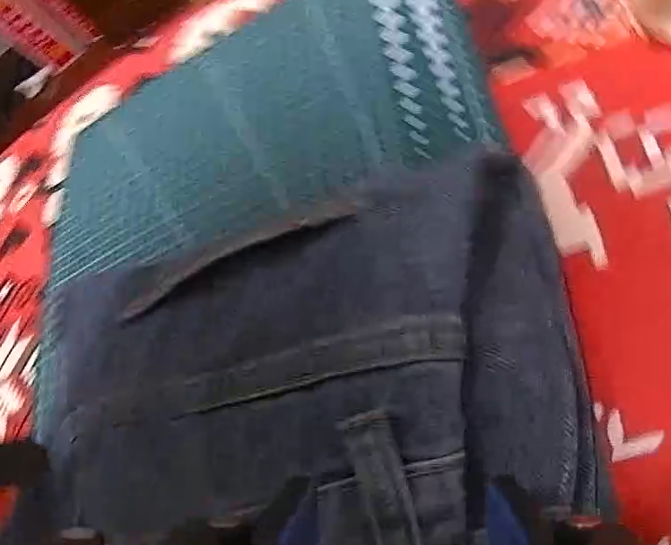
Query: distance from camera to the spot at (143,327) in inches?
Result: 11.0 inches
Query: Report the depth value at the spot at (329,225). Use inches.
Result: 9.6 inches
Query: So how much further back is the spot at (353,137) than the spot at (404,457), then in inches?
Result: 4.6 inches
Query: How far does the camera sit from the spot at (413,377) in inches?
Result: 8.0 inches
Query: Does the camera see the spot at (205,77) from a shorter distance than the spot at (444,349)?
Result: no
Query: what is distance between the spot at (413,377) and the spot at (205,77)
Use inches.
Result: 11.3 inches
